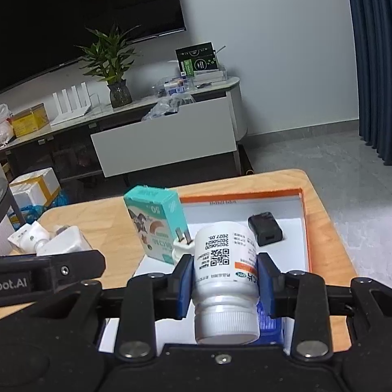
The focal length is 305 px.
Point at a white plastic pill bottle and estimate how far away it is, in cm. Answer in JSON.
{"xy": [225, 282], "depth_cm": 11.3}
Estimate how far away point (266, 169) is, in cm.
149.7
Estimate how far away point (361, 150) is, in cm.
149.6
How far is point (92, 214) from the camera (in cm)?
57.1
